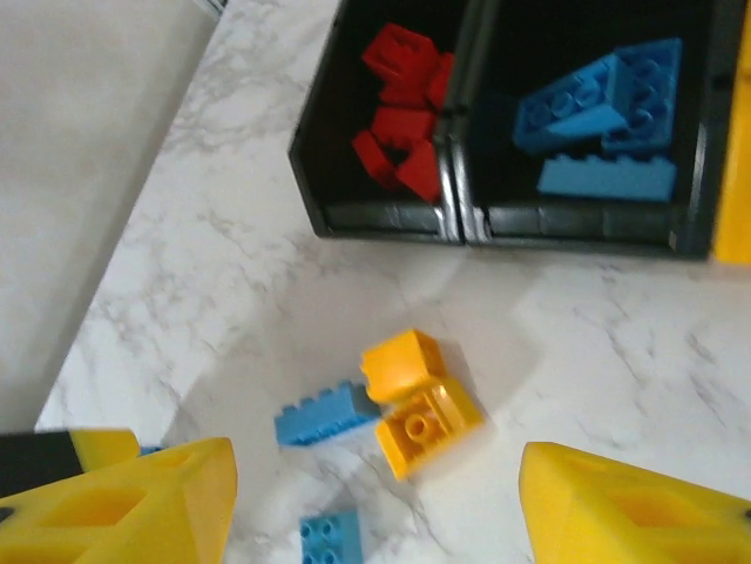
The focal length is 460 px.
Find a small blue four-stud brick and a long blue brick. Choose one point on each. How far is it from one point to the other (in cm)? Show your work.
Small blue four-stud brick: at (330, 537), depth ~ 26.7 cm
Long blue brick: at (325, 414), depth ~ 28.7 cm
Gap in the image plane ~ 6.7 cm
Depth gap = 28.7 - 26.7 = 2.0 cm
Straight-line distance = sqrt(gap in the image plane**2 + depth gap**2) = sqrt(6.7**2 + 2.0**2) = 7.0 cm
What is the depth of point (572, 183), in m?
0.245
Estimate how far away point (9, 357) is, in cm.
54.8
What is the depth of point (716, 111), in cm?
17.9
